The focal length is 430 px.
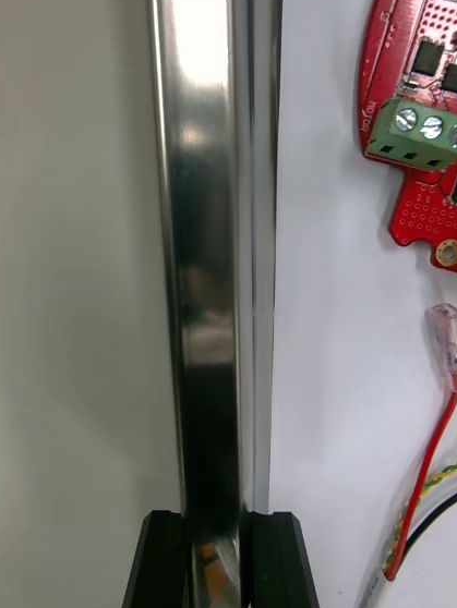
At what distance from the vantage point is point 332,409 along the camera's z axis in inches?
4.78

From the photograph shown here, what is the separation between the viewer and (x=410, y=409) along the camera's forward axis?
0.406 ft

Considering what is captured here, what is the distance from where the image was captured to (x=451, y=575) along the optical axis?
0.14 meters

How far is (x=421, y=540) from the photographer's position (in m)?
0.14

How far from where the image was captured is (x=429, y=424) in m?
0.13

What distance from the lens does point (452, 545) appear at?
140 millimetres

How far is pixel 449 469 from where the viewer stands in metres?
0.13

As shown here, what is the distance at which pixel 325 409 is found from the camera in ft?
0.40
